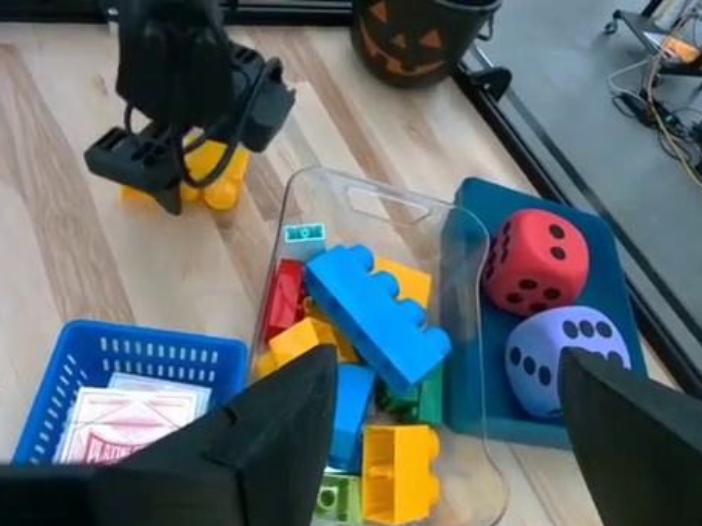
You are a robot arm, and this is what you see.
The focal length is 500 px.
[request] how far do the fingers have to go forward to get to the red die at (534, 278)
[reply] 351 millimeters.
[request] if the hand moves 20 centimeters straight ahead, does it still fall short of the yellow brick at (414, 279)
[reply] Yes.
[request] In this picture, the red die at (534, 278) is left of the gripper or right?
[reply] Right.
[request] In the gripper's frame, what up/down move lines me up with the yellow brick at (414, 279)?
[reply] 105 millimeters down.
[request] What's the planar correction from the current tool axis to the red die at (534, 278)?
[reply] 114 millimeters right, then 109 millimeters down.
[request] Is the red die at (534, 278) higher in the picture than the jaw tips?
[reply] Yes.
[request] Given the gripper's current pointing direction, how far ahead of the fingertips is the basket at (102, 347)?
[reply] 197 millimeters.
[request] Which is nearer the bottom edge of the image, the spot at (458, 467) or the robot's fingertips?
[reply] The spot at (458, 467).
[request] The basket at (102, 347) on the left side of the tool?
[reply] Yes.
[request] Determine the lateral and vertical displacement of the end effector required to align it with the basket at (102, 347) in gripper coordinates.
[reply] 211 millimeters left, then 101 millimeters down.
